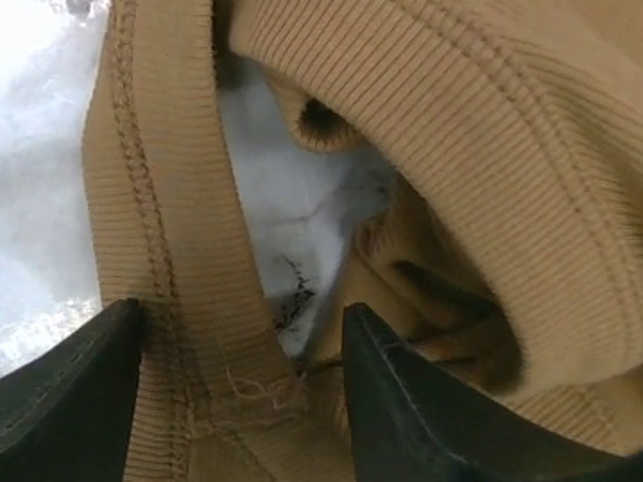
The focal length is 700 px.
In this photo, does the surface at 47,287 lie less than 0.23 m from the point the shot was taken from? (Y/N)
Y.
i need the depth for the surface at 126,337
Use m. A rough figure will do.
0.13
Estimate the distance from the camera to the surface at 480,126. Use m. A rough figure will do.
0.11
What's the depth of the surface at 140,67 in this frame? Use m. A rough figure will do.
0.12
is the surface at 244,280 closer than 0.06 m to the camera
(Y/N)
N.
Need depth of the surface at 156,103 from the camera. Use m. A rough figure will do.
0.12
